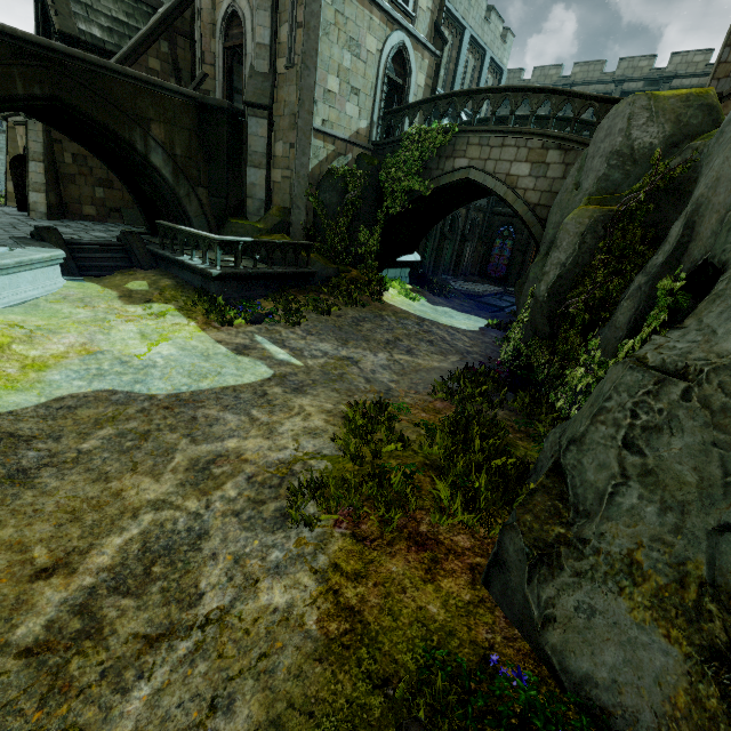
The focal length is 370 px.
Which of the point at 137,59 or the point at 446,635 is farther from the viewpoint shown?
the point at 137,59

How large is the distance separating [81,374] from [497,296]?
962 inches

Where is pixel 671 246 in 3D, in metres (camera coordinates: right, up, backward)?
(4.85, 1.89, -5.80)

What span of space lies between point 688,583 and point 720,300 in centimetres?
215

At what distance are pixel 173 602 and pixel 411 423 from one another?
423cm

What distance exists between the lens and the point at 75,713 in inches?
107

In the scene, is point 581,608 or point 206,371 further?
point 206,371

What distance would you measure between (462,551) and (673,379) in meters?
2.39

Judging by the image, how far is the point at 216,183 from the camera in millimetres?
13398

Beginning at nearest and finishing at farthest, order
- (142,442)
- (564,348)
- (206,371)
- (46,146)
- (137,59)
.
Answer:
(142,442)
(206,371)
(564,348)
(46,146)
(137,59)

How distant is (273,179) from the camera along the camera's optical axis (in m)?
15.1

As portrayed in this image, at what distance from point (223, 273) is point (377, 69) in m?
10.8

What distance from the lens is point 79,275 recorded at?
10.8 meters

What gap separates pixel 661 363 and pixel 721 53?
14563mm

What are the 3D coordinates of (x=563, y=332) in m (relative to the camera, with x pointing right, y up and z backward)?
(4.48, 0.74, -8.26)

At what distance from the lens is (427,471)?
4.98 m

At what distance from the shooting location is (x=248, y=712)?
2678 mm

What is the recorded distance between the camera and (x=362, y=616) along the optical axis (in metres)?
3.18

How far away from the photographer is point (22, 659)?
2898 mm

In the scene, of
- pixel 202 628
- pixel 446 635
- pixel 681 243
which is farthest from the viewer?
pixel 681 243

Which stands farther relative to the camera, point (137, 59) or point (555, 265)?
point (137, 59)

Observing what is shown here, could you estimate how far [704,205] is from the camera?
17.6ft

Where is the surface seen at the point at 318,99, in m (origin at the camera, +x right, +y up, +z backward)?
(-1.67, 9.38, -12.91)
